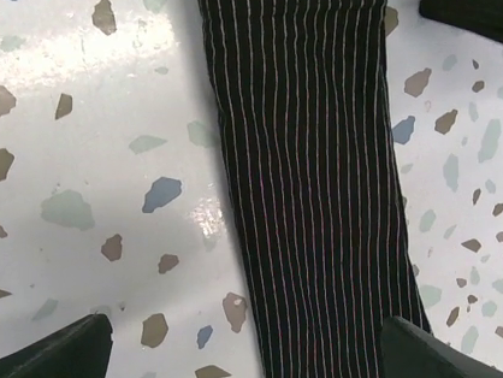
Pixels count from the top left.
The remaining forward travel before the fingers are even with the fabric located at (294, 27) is 0.12 metres.
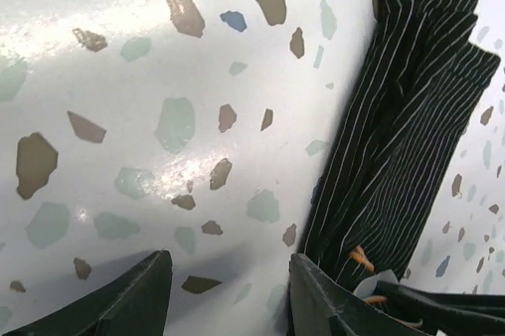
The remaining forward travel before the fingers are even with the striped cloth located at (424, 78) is 0.10 metres.
